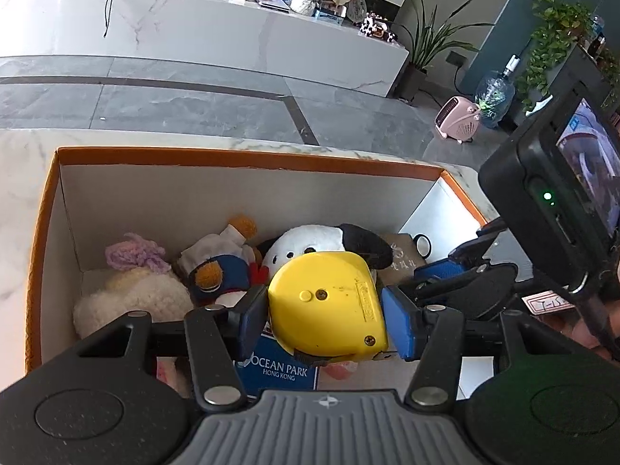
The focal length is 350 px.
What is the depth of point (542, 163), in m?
0.104
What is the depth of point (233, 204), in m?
0.231
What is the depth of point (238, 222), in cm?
24.1
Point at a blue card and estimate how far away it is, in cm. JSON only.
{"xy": [279, 369], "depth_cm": 17.4}
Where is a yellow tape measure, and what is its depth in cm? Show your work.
Location: (326, 304)
Opposite edges: (322, 251), (331, 361)
Size in the image = √((331 − 322)² + (361 − 251)²) = 110 px
Actual size ≈ 4.7 cm
Distance = focal length × actual size ÷ size in the image = 350 × 4.7 ÷ 110 = 15.0 cm
